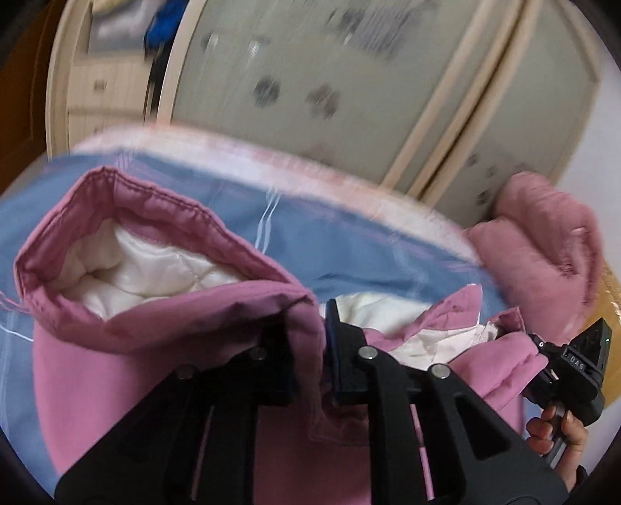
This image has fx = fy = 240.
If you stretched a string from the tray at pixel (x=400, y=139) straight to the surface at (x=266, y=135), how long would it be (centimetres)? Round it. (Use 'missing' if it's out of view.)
missing
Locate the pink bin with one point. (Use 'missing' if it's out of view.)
missing
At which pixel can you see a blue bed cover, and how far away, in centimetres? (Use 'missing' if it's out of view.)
(x=349, y=241), 45 centimeters
